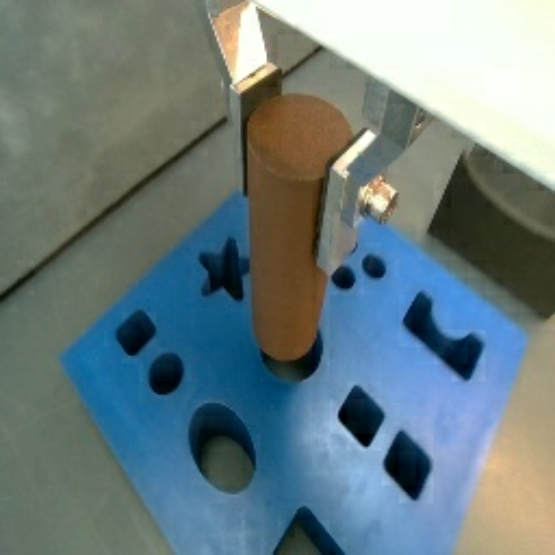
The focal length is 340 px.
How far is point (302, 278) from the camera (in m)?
0.150
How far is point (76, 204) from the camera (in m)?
0.324
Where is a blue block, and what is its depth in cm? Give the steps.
Location: (382, 449)
Edge pixels: (99, 323), (482, 462)
Size in pixels = sqrt((482 - 99)^2 + (462 - 323)^2) = 407 px
Real size: about 24.9 cm
Distance = focal length * real size / size in pixels = 340 * 24.9 / 407 = 20.8 cm
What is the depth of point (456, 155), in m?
0.409
